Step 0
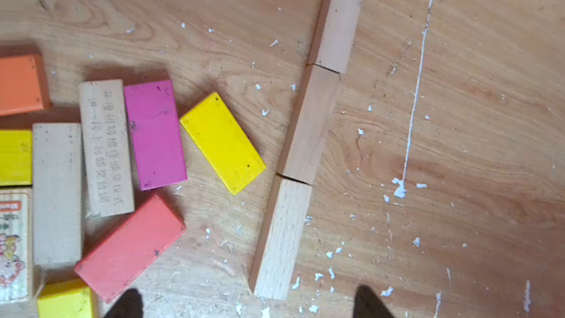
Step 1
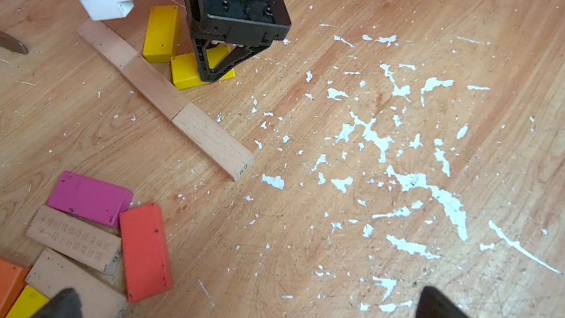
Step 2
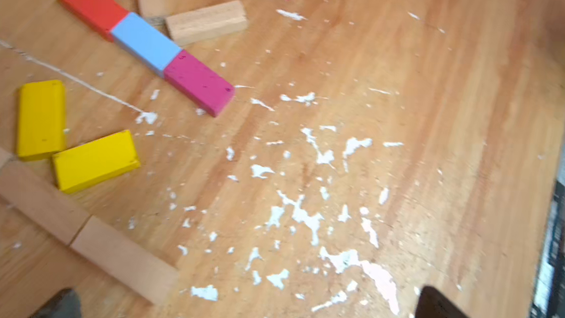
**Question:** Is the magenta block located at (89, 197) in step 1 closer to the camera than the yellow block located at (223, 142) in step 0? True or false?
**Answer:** False.

